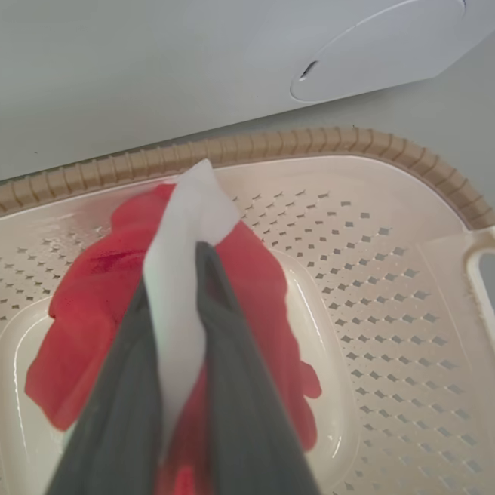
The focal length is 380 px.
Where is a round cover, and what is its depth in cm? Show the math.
Position in the image: (375, 47)
Edges: (305, 68), (459, 27)
Size in pixels = √((459 - 305)² + (68 - 27)²) = 159 px
Real size ≈ 11.2 cm
Distance = focal length × real size / size in pixels = 380 × 11.2 / 159 = 26.8 cm
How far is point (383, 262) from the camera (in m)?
0.239
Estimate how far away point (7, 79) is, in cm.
18.9
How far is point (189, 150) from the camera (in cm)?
17.2
